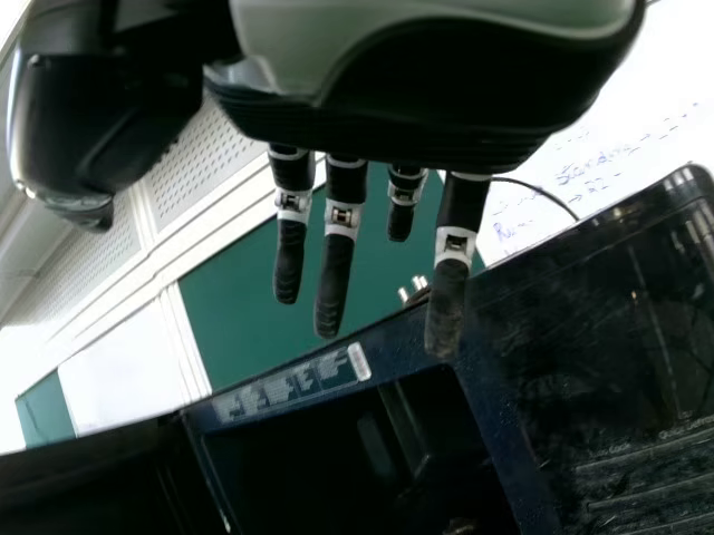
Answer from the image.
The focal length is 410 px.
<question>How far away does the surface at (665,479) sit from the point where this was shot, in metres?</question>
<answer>The camera is 0.099 metres from the surface at (665,479).</answer>
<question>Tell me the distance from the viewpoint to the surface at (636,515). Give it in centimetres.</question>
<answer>Maybe 10.3 centimetres.</answer>
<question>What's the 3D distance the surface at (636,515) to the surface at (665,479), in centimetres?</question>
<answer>They're about 1.8 centimetres apart.</answer>
